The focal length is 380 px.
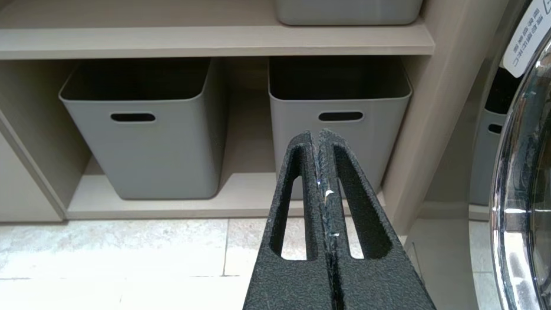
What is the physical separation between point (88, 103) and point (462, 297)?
2.162 ft

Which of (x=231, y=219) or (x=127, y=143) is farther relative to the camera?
(x=231, y=219)

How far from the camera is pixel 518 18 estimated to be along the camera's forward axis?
0.383 metres

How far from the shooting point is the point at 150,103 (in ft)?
2.208

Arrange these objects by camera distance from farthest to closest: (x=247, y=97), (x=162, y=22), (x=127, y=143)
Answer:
(x=247, y=97) > (x=127, y=143) > (x=162, y=22)

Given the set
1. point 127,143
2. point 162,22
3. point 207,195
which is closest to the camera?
point 162,22

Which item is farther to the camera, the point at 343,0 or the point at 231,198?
the point at 231,198

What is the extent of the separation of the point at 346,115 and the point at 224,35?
0.839 ft

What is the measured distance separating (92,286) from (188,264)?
19.7cm

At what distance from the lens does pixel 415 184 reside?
0.737m

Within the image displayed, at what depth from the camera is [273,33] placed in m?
0.611

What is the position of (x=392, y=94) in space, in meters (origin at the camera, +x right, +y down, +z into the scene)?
(0.229, -0.120, 0.743)

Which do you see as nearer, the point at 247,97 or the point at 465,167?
the point at 465,167

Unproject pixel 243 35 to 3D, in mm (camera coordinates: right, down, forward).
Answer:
(-51, -192, 611)

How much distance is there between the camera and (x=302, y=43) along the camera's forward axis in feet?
1.944

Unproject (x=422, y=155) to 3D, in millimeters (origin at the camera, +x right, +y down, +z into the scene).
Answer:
(264, 1, 680)

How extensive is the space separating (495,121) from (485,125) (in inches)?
0.74

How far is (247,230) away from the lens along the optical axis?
2.885ft

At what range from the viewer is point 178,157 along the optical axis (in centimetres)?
78.3

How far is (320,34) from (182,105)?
0.879ft

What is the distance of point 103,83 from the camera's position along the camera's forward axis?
0.803 meters

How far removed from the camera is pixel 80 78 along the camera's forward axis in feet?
2.425

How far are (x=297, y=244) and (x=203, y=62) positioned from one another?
0.466 meters
